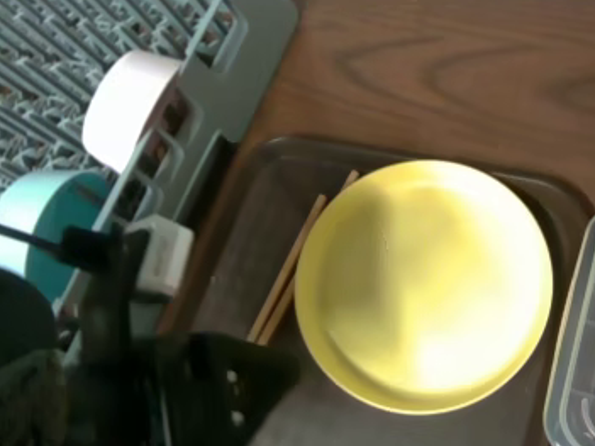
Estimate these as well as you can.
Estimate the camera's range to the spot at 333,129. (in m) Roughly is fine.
0.49 metres
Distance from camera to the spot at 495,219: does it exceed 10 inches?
yes
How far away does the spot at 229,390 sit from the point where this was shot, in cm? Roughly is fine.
28 centimetres
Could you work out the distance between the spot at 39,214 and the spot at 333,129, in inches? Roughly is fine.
10 inches
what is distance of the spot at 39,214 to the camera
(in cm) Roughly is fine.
41 centimetres
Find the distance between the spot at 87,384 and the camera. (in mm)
260 millimetres
